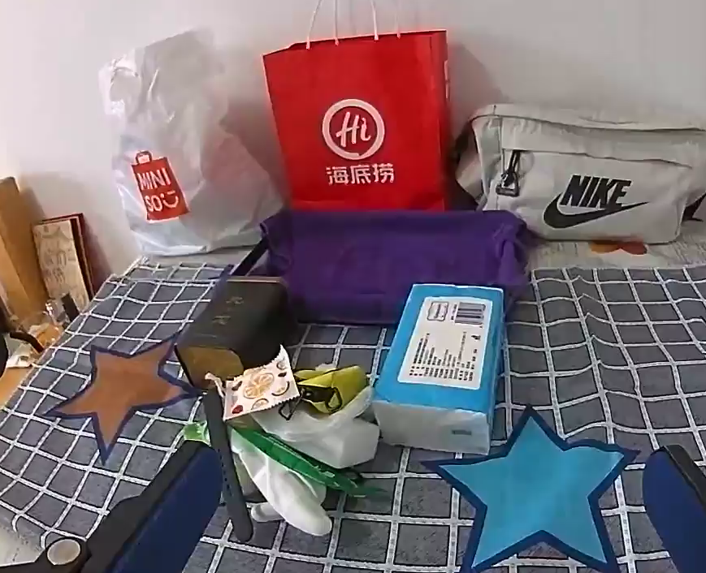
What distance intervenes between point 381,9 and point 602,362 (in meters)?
0.580

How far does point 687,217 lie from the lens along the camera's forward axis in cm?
65.4

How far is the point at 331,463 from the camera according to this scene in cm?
35.8

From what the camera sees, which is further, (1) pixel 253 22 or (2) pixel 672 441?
(1) pixel 253 22

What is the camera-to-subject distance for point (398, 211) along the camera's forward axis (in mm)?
693

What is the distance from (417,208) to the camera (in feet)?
2.278

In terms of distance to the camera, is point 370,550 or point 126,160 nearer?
point 370,550

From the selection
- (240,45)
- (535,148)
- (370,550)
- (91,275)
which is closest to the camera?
(370,550)

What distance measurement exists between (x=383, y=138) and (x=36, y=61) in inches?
31.02

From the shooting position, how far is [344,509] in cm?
35.5

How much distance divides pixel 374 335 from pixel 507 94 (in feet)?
1.429

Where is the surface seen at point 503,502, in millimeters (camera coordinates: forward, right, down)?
(334, 107, 161)

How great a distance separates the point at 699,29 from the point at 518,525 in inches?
29.13

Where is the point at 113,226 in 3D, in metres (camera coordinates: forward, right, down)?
(0.993, -0.523, -0.131)

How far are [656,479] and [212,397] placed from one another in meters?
0.376

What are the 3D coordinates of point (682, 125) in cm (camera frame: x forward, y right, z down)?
(53.9, 43.1, -22.4)

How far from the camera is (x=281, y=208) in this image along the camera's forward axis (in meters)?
0.766

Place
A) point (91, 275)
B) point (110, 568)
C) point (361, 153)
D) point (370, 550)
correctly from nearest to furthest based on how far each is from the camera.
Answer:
point (110, 568) < point (370, 550) < point (361, 153) < point (91, 275)

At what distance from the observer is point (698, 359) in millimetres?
406

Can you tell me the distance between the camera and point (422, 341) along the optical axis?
0.421m

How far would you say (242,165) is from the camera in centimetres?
70.1

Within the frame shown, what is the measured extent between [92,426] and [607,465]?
497 mm
